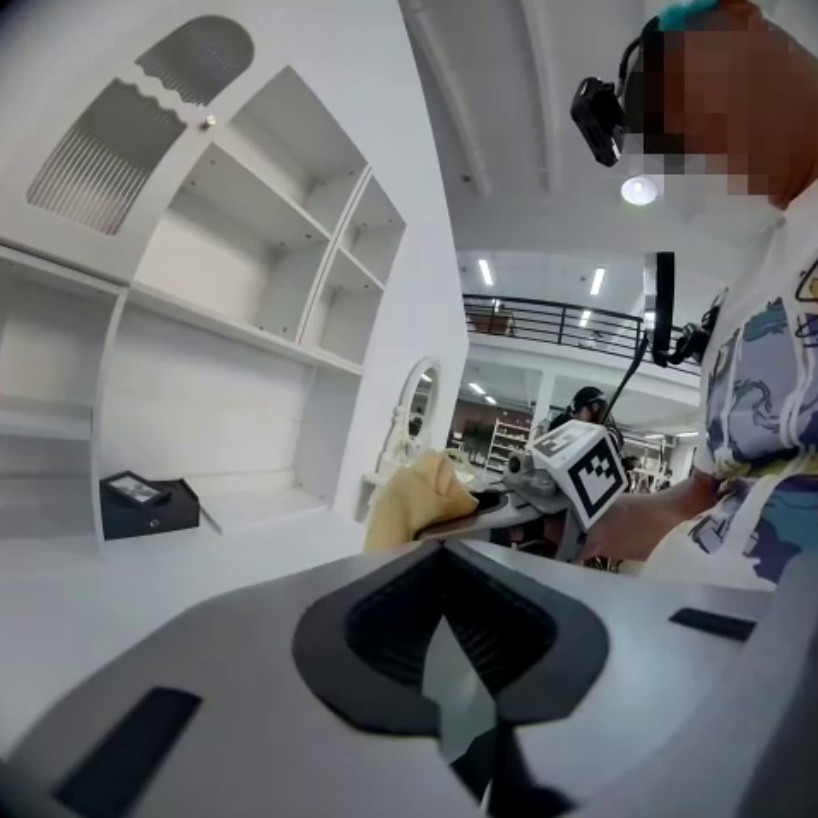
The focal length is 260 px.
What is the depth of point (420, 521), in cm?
19.4
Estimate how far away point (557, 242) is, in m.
4.18
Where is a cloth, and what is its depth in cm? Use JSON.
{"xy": [421, 495], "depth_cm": 19.5}
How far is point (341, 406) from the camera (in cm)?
88.9
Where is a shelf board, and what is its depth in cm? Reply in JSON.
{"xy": [213, 320], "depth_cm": 41.6}
